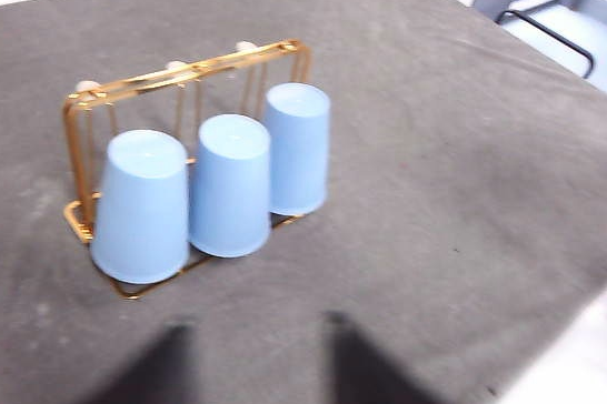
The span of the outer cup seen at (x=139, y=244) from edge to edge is 7 cm.
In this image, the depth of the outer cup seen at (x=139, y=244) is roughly 39 cm.
